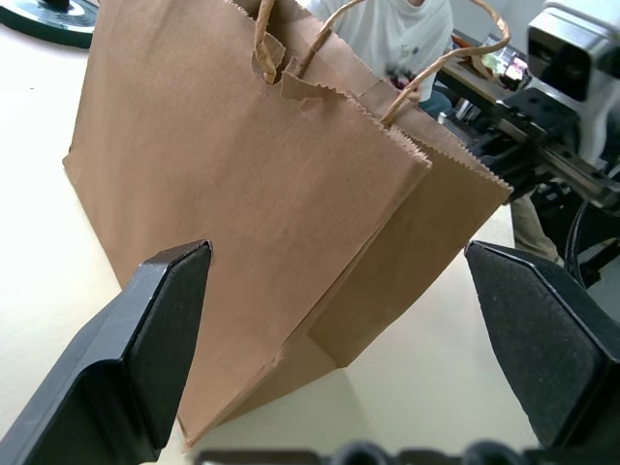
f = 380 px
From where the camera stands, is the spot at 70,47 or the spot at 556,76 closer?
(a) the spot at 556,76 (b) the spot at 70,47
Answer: a
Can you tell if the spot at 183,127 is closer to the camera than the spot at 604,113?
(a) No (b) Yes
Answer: b
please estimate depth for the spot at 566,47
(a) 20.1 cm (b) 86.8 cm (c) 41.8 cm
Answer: a
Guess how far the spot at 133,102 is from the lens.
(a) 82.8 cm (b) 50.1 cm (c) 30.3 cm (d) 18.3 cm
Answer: d
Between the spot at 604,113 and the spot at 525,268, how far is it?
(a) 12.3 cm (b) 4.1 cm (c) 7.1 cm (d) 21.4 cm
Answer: d
